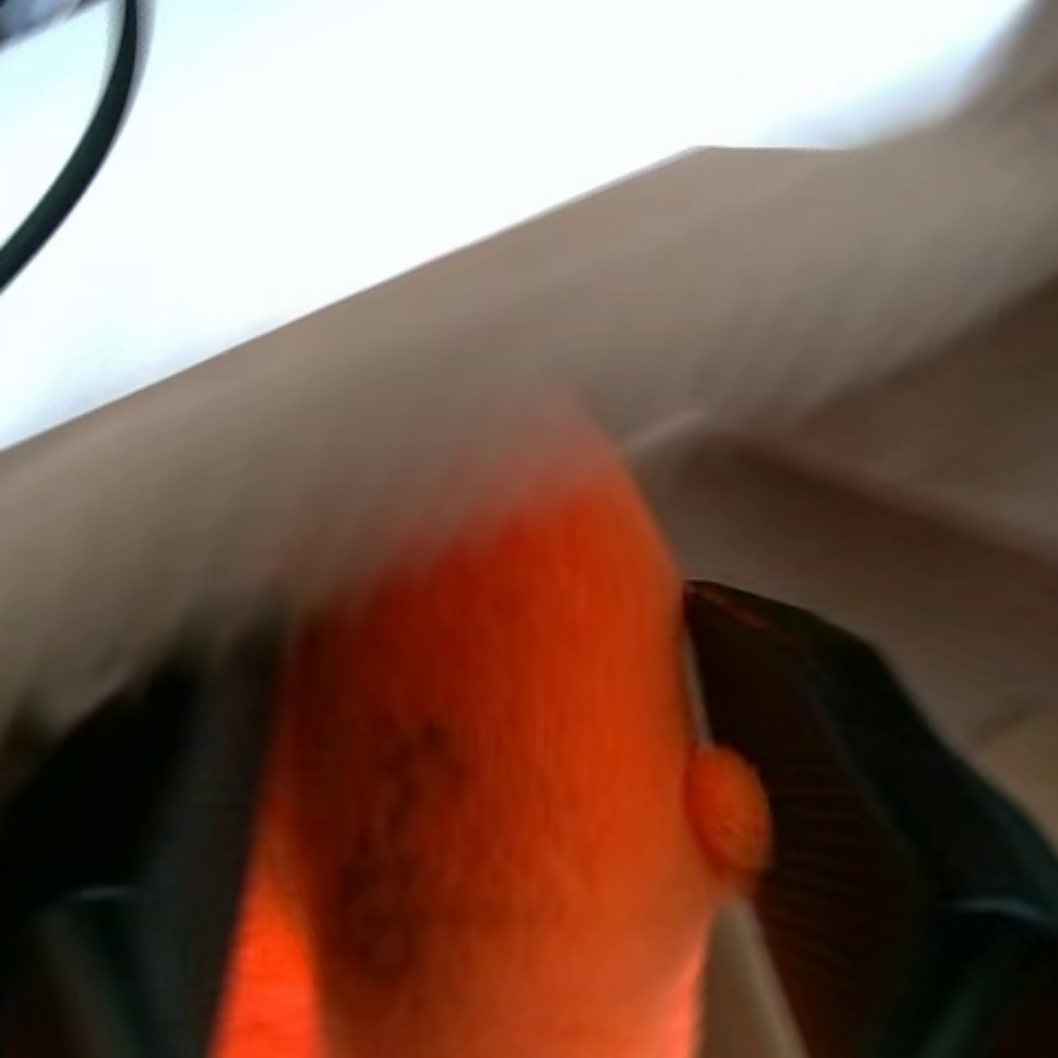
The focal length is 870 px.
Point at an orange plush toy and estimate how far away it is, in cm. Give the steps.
Position in the image: (468, 772)
Edge pixels: (272, 751), (728, 751)
Apparent size = 728 − 272 = 456 px
Actual size ≈ 4.3 cm
Depth = focal length × actual size ÷ apparent size = 870 × 4.3 ÷ 456 = 8.2 cm
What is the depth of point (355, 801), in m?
0.078
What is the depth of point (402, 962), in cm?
7.4
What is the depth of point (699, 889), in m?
0.078
